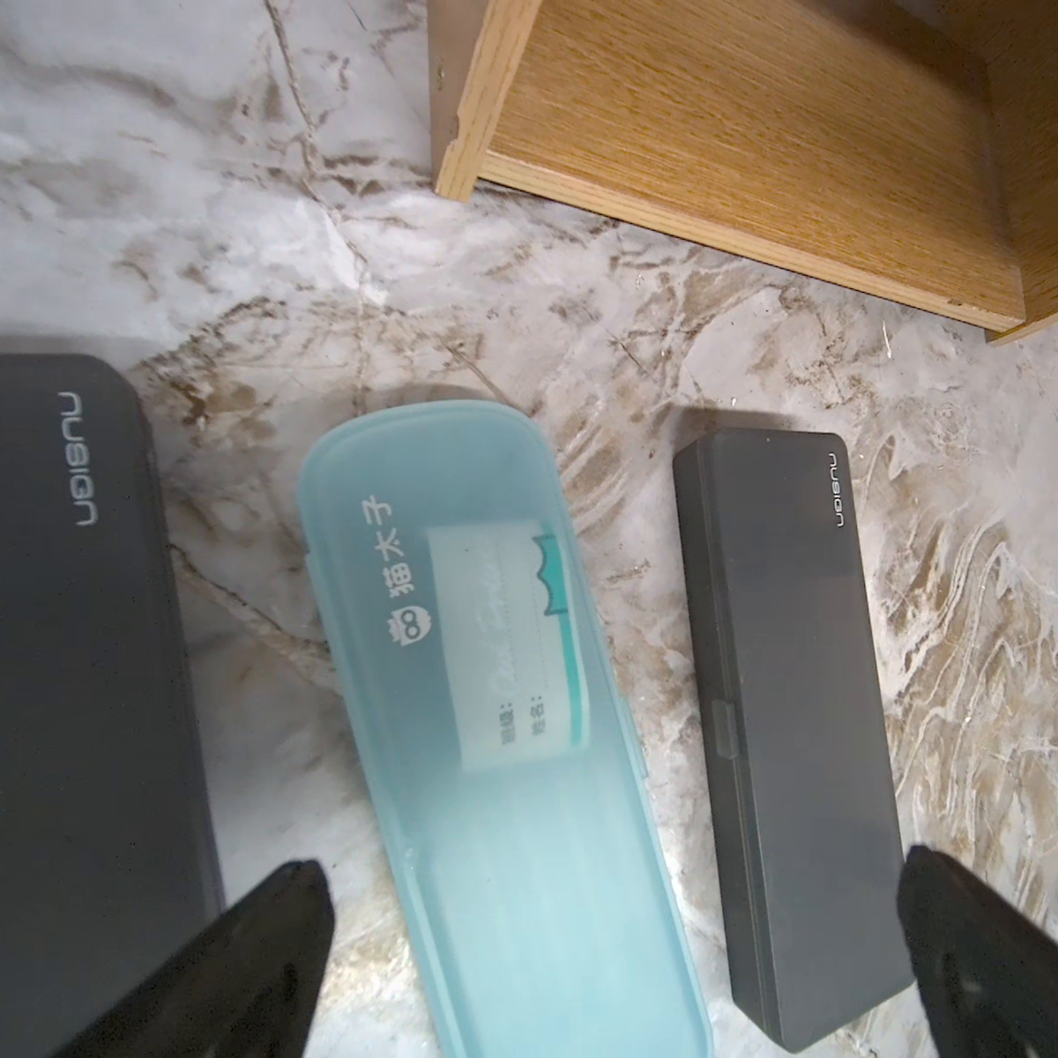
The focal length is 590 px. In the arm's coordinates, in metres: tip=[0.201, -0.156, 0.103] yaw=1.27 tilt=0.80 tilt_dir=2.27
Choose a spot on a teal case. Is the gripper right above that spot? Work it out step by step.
Teal case: pixel (458, 611)
Spot straight below the gripper: (480, 797)
Offset right in the picture ≈ -0.008 m
Offset up in the picture ≈ 0.047 m
Picture right, in the arm's axes = (cos(yaw), sin(yaw)) = (cos(1.27), sin(1.27)) = (0.296, 0.955)
Picture up, in the arm's axes = (-sin(yaw), cos(yaw)) = (-0.955, 0.296)
Move = offset right · picture right + offset up · picture up = -0.008 · (0.296, 0.955) + 0.047 · (-0.955, 0.296) = (-0.047, 0.006) m
Target = tip + move = (0.201, -0.156) + (-0.047, 0.006) = (0.154, -0.150) m
Length of the move = √((-0.047)² + 0.006²) = 0.047 m
Lined up (within 0.02 m)? 0.047 ≥ 0.02, so no
